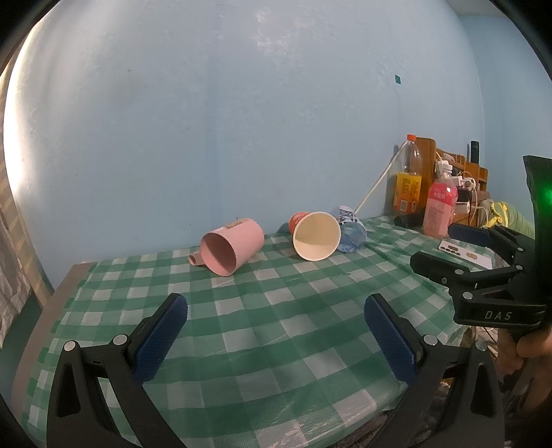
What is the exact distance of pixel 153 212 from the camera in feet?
1.225

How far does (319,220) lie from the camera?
0.370 meters

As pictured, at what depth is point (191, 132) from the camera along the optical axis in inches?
13.86

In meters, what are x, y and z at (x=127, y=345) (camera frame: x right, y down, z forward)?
(-0.056, 0.044, 0.058)

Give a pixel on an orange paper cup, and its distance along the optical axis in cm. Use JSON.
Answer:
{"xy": [316, 236], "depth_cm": 40.9}

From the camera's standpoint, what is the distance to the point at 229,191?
0.423 meters

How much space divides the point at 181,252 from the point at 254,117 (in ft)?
1.023

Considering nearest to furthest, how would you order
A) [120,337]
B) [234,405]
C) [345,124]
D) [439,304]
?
[120,337], [234,405], [439,304], [345,124]

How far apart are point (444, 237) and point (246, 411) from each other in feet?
1.894

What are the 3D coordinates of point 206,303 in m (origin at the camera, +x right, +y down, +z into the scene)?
(-0.092, 0.097, 0.263)

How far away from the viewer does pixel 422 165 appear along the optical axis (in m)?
0.517

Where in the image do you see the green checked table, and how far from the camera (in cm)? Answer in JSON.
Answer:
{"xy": [262, 331], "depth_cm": 22.1}

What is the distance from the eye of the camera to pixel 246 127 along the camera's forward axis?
15.33 inches

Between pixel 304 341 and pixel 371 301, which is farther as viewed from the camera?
pixel 304 341

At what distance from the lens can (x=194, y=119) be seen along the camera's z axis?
1.130ft

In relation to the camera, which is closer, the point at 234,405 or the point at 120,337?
the point at 120,337

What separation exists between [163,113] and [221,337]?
0.391 metres

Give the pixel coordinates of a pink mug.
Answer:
(228, 246)

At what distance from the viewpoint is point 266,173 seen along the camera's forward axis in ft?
1.445

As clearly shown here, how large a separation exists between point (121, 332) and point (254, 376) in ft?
0.570
